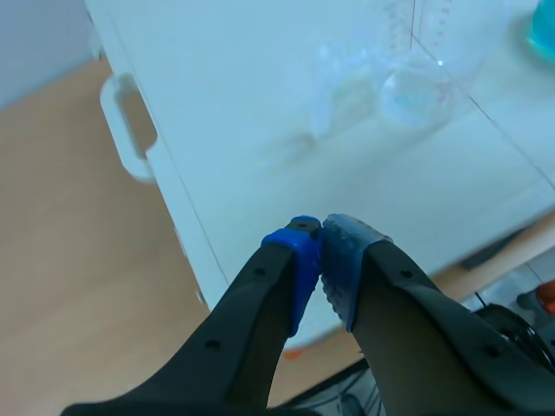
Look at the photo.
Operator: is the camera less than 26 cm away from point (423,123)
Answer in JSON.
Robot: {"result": false}
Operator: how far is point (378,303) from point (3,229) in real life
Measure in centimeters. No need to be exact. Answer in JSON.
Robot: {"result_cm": 73}
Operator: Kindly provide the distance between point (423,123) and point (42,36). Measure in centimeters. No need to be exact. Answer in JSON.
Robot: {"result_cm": 67}
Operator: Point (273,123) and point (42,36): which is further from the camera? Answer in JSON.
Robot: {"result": "point (42,36)"}
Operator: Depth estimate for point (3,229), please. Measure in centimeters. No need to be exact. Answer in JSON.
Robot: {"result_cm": 64}
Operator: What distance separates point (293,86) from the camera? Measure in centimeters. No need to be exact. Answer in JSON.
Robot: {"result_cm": 37}
